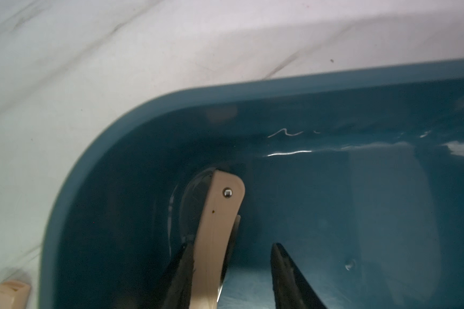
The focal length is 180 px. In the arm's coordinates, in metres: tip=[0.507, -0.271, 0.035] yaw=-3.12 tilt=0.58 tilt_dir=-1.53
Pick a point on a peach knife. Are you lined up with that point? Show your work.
Peach knife: pixel (220, 210)
Where the gripper would land: (227, 251)
Error right in the picture ≈ -0.004 m
Error up in the picture ≈ 0.019 m
Picture right, in the arm's axes = (cos(yaw), sin(yaw)) = (cos(-3.12), sin(-3.12)) = (-1.000, -0.022)
Picture up, in the arm's axes = (-sin(yaw), cos(yaw)) = (0.022, -1.000)
Move = error right * picture right + error up * picture up = -0.004 * (-1.000, -0.022) + 0.019 * (0.022, -1.000) = (0.004, -0.019) m
Target = tip + move = (0.507, -0.271) + (0.004, -0.019) = (0.511, -0.290) m
Distance to move = sqrt(0.004^2 + (-0.019)^2) = 0.019 m
Lined up (within 0.02 m)? 0.019 < 0.02, so yes
